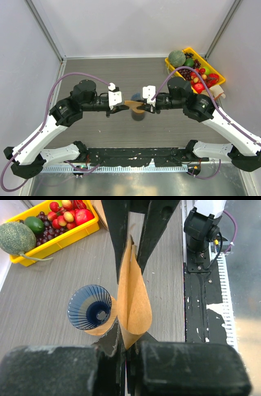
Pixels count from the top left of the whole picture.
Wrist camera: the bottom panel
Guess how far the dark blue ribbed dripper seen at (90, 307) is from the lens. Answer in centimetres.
37.2 cm
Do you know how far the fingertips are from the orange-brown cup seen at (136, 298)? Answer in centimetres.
6.8 cm
